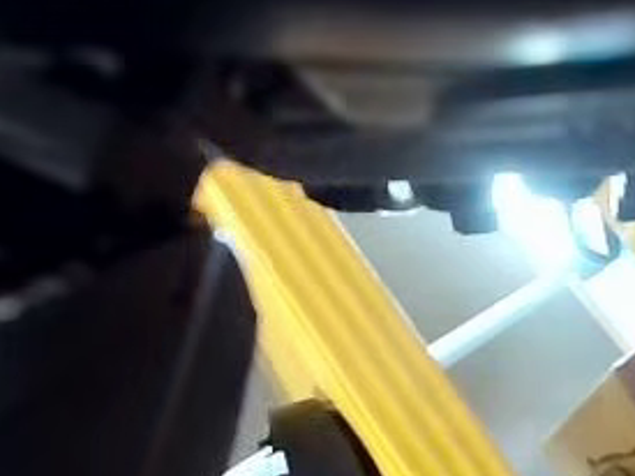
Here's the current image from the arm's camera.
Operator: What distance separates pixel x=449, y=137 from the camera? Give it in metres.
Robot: Pixel x=449, y=137 sits about 0.074 metres away.
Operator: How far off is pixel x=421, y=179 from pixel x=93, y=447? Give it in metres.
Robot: Best guess: 0.048 metres.
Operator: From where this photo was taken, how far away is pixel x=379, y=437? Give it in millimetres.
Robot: Close to 340 millimetres.
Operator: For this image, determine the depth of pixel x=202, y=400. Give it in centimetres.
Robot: 7.2 centimetres, roughly.
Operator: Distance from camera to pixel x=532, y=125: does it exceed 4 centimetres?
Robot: yes
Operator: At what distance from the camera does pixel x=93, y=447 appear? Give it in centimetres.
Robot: The camera is 6.0 centimetres from pixel x=93, y=447.
